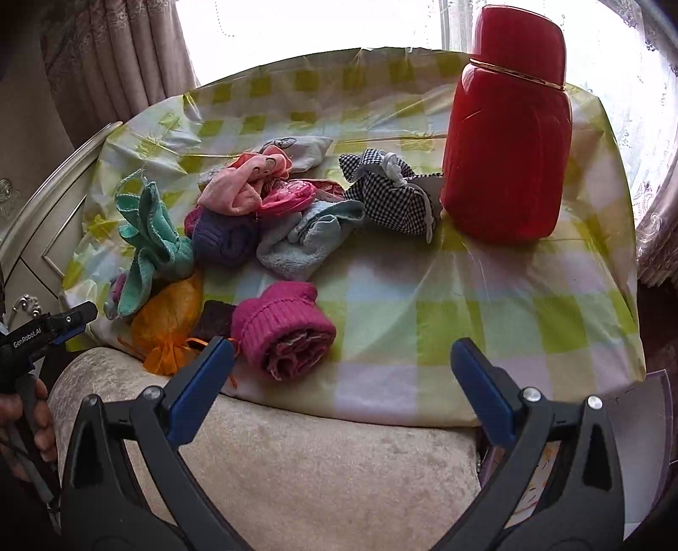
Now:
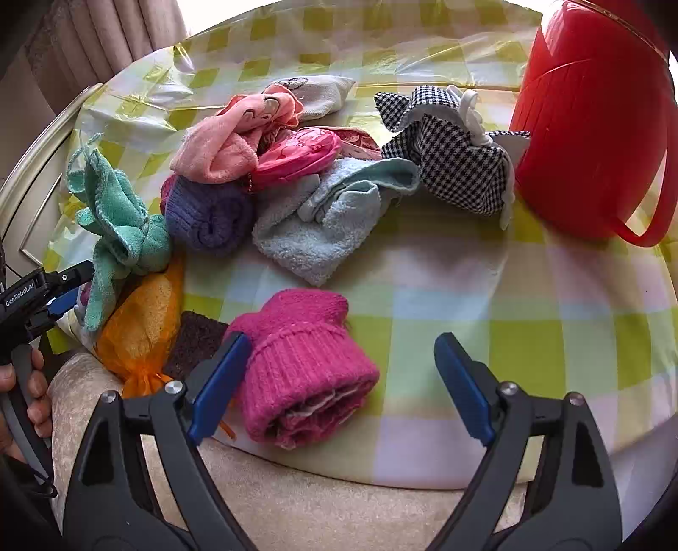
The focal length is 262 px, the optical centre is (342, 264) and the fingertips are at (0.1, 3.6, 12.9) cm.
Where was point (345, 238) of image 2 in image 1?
[317, 251]
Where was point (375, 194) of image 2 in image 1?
[335, 223]
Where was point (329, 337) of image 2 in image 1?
[303, 305]
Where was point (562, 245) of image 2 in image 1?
[483, 251]
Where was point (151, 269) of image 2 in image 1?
[179, 275]
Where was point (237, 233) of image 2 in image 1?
[246, 250]
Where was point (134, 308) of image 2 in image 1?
[166, 298]
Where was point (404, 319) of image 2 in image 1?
[357, 302]
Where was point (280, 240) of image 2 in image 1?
[275, 254]
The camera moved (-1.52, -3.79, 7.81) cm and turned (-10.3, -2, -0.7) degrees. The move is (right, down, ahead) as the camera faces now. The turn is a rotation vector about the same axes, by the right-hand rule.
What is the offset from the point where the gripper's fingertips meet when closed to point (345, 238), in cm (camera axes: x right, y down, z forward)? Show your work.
In image 1: (317, 251)
Lens distortion: small
Without the rotation = (317, 251) rotated by (10.3, 2, 0.7) degrees = (326, 203)
Shift in y = 203 - 238 = -35 px
Pixels from centre = 203 - 264 = -61 px
Depth = (focal length * move down - pixels from centre * move ahead) / shift = (262 * (-3.79) - (-61) * 7.81) / (-35) = (-992.98 - (-476.41)) / (-35) = -516.57 / (-35) = 14.8 cm
Right of the camera = (x - centre x) * depth / focal length = (345 - 342) * 14.8 / 262 = 0.2 cm
Down from the camera = (y - centre y) * depth / focal length = (238 - 264) * 14.8 / 262 = -1.5 cm
From the fingertips = (right, down, depth) - fingertips = (0.2, -1.5, 14.8) - (0.1, 3.6, 12.9) = (0.1, -5.1, 1.9) cm
Is that point where the fingertips would close? no
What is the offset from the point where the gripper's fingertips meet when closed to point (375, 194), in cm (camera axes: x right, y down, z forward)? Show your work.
In image 1: (335, 223)
Lens distortion: small
Without the rotation = (335, 223) rotated by (10.3, 2, 0.7) degrees = (345, 173)
Shift in x = 345 - 375 = -30 px
Pixels from centre = 345 - 342 = 3 px
Depth = (focal length * move right - pixels from centre * move ahead) / shift = (262 * (-1.52) - 3 * 7.81) / (-30) = (-398.24 - 23.43) / (-30) = -421.67 / (-30) = 14.1 cm
Right of the camera ~ 1.8 cm
Down from the camera ~ -3.9 cm
From the fingertips = (right, down, depth) - fingertips = (1.8, -3.9, 14.1) - (0.1, 3.6, 12.9) = (1.7, -7.5, 1.2) cm
Is that point where the fingertips would close? no
